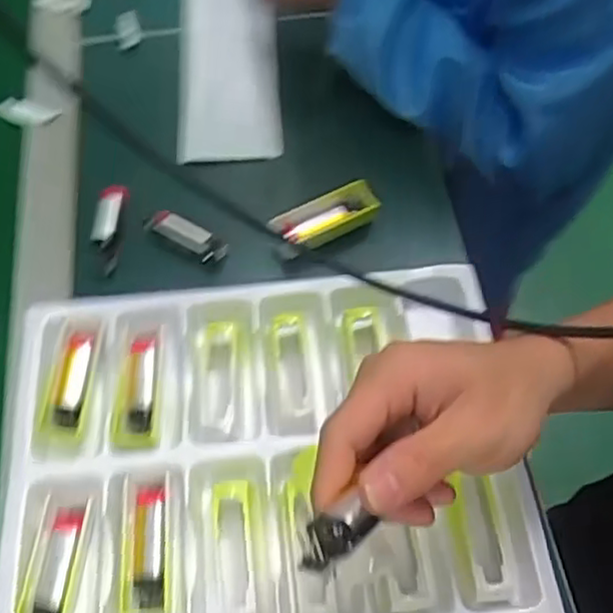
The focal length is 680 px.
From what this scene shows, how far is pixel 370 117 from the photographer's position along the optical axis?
1.828 ft

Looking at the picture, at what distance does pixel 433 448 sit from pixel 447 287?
22.8 centimetres

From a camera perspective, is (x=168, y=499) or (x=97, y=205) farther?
(x=97, y=205)

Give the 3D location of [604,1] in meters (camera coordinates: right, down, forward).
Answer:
(0.197, -0.201, 0.443)

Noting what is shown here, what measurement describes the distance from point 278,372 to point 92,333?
0.131 m

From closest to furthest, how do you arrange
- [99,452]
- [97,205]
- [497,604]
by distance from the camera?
[497,604], [99,452], [97,205]

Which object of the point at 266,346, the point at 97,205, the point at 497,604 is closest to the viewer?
the point at 497,604

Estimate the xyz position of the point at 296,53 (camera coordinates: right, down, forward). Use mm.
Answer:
(-9, -252, 670)

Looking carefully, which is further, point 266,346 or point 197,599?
point 266,346

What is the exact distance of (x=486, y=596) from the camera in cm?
38.0

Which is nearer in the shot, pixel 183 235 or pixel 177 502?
pixel 177 502

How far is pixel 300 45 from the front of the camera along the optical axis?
658mm

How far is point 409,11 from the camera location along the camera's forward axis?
1.742ft

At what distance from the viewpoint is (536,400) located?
301 mm

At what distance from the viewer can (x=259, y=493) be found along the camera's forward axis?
0.416 meters

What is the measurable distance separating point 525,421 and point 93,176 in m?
0.374

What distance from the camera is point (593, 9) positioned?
0.450 metres

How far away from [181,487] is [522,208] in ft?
1.504

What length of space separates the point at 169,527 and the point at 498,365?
0.226 meters

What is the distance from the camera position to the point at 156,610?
385 millimetres

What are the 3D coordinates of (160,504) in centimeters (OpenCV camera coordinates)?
(-8.9, 12.0, 41.2)

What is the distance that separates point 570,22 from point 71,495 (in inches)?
17.76

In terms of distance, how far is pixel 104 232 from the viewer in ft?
1.668
